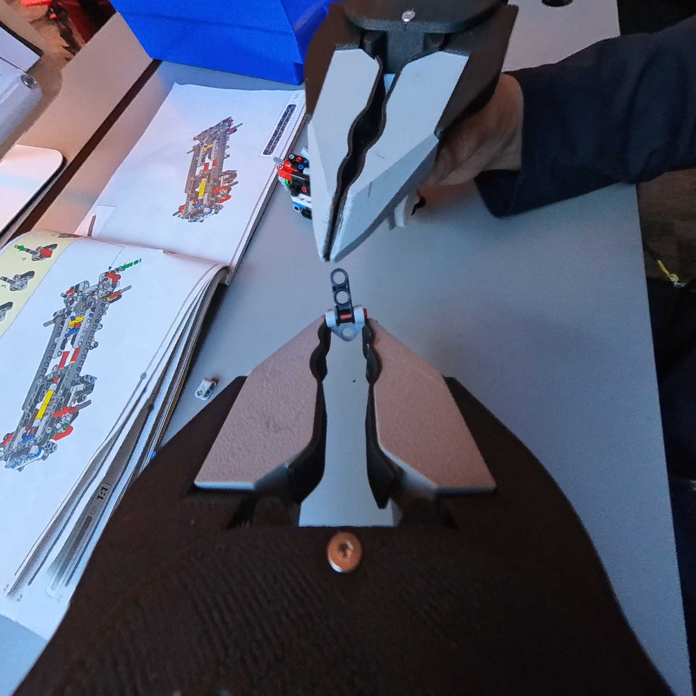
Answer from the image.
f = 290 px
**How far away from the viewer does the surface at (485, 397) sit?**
19.8cm

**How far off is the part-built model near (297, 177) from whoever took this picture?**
25.1cm

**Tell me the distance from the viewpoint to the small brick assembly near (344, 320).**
13.0cm

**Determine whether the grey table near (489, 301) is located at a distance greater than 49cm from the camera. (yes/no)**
no

